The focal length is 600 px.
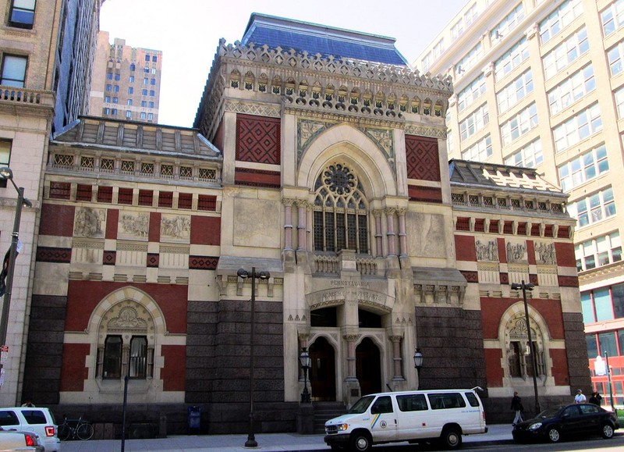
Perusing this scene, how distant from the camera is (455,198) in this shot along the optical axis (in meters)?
35.2

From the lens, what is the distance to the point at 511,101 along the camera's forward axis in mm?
63812

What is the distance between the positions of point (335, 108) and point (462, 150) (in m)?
42.4

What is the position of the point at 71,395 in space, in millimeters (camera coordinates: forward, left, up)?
(26062, 10497, -7384)

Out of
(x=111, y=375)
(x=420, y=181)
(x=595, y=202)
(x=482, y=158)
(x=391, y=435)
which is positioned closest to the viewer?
(x=391, y=435)

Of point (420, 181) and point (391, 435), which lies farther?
point (420, 181)

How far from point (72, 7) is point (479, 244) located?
27710 mm

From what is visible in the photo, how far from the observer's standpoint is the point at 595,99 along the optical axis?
170 ft

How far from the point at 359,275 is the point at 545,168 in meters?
34.1

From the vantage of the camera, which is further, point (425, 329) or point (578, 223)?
point (578, 223)

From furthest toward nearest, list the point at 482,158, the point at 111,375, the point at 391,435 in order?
the point at 482,158
the point at 111,375
the point at 391,435

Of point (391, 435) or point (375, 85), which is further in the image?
point (375, 85)

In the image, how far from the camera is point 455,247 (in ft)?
111

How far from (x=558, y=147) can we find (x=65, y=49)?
4332cm

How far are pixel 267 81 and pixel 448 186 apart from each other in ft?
38.7

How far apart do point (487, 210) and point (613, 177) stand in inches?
811

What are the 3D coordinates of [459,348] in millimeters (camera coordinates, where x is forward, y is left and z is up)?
(31469, -7744, -6450)

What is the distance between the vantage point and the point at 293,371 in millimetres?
28531

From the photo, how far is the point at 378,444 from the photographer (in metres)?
22.9

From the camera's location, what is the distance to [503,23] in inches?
2665

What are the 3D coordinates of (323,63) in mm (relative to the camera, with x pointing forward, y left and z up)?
(33375, -632, 9063)

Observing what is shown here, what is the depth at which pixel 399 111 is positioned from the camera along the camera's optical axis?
113 feet

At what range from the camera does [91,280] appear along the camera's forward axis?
27.6 meters
